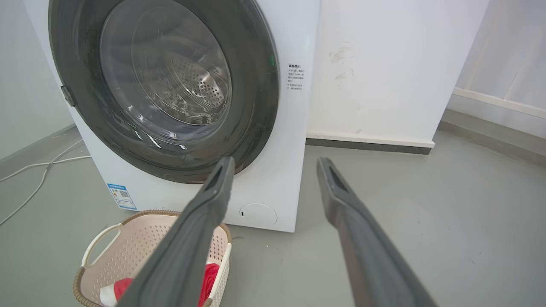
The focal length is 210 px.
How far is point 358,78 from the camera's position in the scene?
949mm

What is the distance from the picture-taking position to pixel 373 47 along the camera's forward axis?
87.7 cm

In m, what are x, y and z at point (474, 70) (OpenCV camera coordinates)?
(1.315, -0.529, 1.299)

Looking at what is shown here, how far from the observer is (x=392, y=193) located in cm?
85.4

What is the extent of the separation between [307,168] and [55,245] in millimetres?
944

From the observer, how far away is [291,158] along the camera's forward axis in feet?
1.660

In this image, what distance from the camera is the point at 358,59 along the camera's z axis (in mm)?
909

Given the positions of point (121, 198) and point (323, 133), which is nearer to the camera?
point (121, 198)

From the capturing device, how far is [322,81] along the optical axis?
38.64 inches

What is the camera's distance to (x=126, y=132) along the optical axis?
0.514m

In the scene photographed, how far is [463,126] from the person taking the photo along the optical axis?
4.208 ft

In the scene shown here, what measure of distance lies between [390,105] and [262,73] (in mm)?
859

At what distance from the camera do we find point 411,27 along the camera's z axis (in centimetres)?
82.2

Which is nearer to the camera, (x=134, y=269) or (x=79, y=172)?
(x=134, y=269)

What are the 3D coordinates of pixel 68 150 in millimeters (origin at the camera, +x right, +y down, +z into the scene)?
(-1099, -10, 1111)

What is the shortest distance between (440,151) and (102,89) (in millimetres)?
1469

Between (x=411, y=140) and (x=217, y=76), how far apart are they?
1029mm

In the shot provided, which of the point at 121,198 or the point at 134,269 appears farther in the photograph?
the point at 121,198

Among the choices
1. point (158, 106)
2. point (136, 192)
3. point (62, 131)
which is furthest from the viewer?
point (62, 131)

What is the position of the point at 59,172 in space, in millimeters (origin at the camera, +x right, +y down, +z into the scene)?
(-990, 92, 955)

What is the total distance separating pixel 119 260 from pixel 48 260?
29.8 cm

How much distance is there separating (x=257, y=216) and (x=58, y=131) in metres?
1.290

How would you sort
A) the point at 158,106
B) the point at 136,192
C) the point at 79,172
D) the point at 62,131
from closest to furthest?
the point at 158,106, the point at 136,192, the point at 79,172, the point at 62,131
